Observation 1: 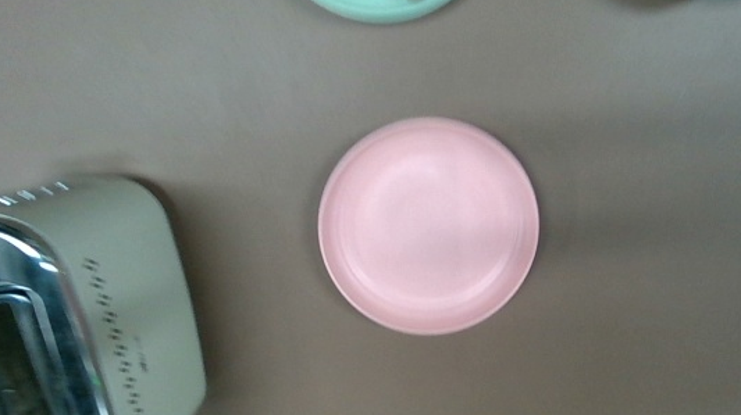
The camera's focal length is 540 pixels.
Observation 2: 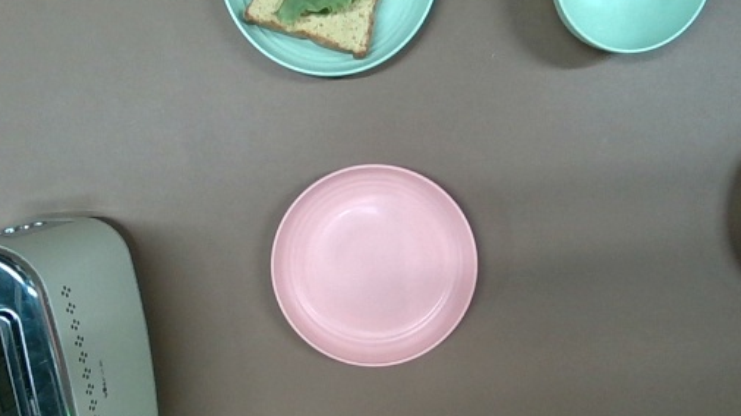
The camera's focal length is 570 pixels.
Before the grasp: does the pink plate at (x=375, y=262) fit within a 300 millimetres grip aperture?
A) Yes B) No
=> A
